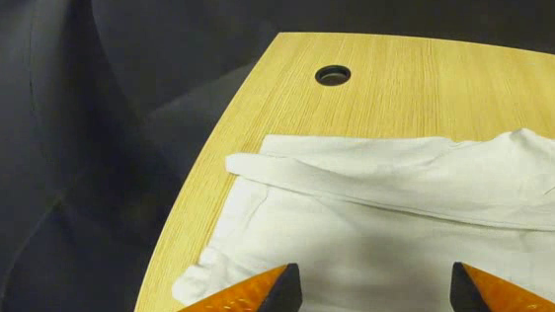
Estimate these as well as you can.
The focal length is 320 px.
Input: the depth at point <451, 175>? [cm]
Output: 31.3 cm.
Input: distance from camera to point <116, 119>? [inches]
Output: 20.9 in.
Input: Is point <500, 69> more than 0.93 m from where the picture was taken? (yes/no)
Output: No.
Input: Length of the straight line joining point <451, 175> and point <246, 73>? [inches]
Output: 18.7 in.
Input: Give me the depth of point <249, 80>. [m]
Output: 0.526 m.
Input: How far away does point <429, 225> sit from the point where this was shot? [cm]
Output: 27.7 cm.
